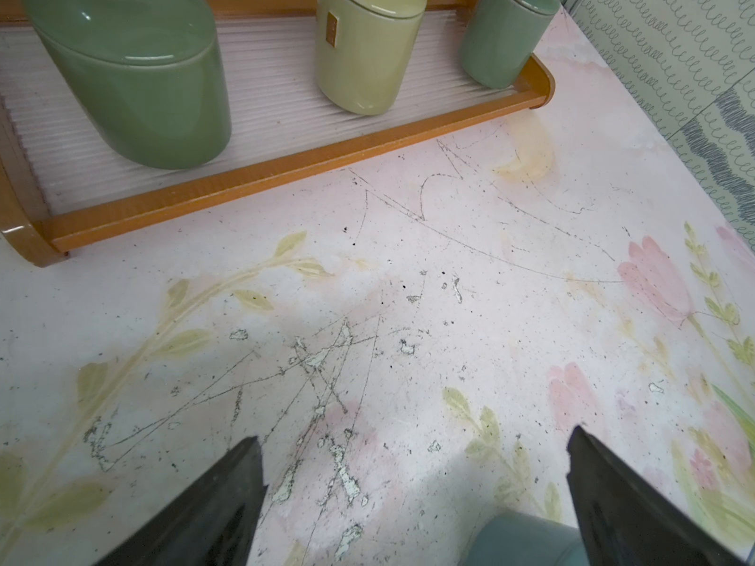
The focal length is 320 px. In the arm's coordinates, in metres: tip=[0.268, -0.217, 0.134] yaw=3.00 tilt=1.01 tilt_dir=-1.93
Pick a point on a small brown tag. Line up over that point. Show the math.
Small brown tag: pixel (331, 18)
Where the gripper would land: (353, 458)
Gap right in the image ≈ -0.056 m
Gap up in the image ≈ 0.260 m
Image right, in the arm's axes = (cos(yaw), sin(yaw)) = (cos(3.00), sin(3.00)) = (-0.990, 0.141)
Image up, in the arm's axes = (-sin(yaw), cos(yaw)) = (-0.141, -0.990)
Move = gap right · image right + gap up · image up = -0.056 · (-0.990, 0.141) + 0.260 · (-0.141, -0.990) = (0.019, -0.265) m
Target = tip + move = (0.268, -0.217) + (0.019, -0.265) = (0.287, -0.482) m
Length of the move = √(0.019² + (-0.265)²) = 0.266 m
Already lined up (within 0.02 m)? 0.266 ≥ 0.02, so no
